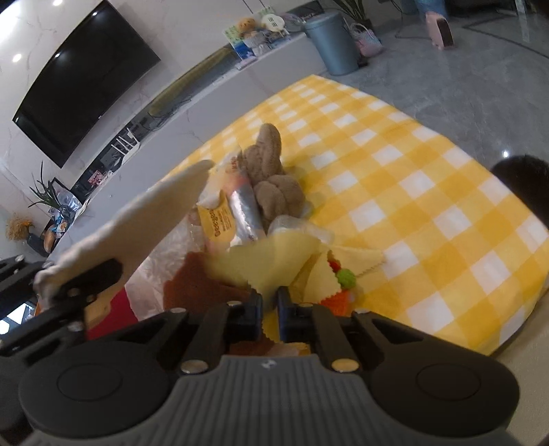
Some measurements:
The scene depth at the spot at <222, 68> is 1.6 metres.
The scene depth at the spot at <79, 227> is 1.8 metres.
The scene depth at the spot at <458, 158> is 0.2 metres.
